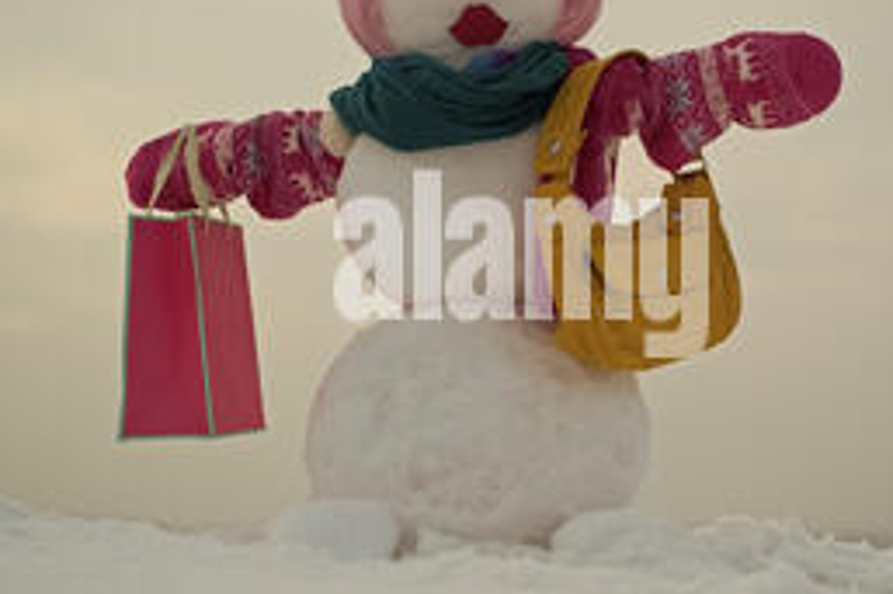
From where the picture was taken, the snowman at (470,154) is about 238 cm away.
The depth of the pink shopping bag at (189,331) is 250 cm.
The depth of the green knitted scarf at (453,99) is 233 cm.
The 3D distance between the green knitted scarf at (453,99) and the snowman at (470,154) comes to 9 cm.
